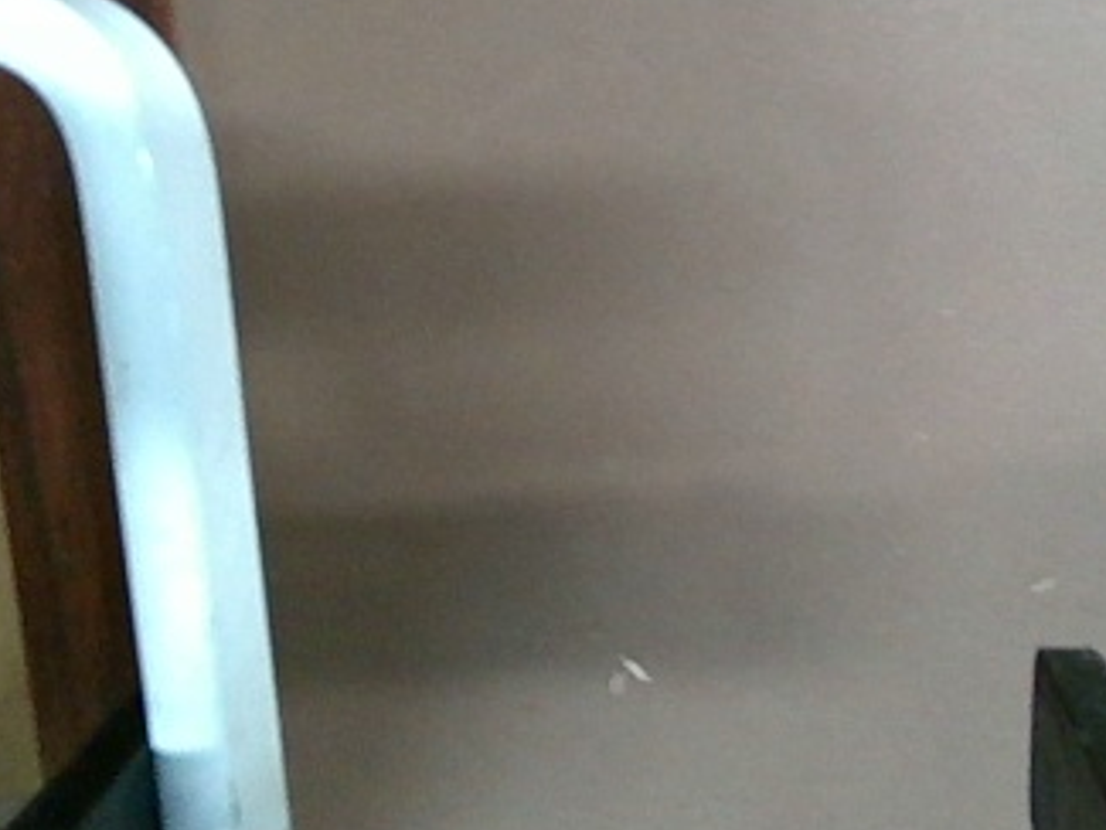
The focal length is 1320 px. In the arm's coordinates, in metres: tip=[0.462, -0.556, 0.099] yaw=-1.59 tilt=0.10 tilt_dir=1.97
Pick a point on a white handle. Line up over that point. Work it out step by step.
White handle: at (117, 96)
Going straight down, the gripper lands at: (725, 468)
Gap right in the picture ≈ -0.037 m
Gap up in the picture ≈ 0.081 m
Picture right, in the arm's axes = (cos(yaw), sin(yaw)) = (cos(-1.59), sin(-1.59)) = (-0.019, -1.000)
Picture up, in the arm's axes = (-sin(yaw), cos(yaw)) = (1.000, -0.019)
Move = gap right × picture right + gap up × picture up = -0.037 × (-0.019, -1.000) + 0.081 × (1.000, -0.019) = (0.082, 0.035) m
Goal = tip + move = (0.462, -0.556) + (0.082, 0.035) = (0.544, -0.521) m
Length of the move = √(0.082² + 0.035²) = 0.089 m
Already lined up (within 0.02 m)? 0.089 ≥ 0.02, so no
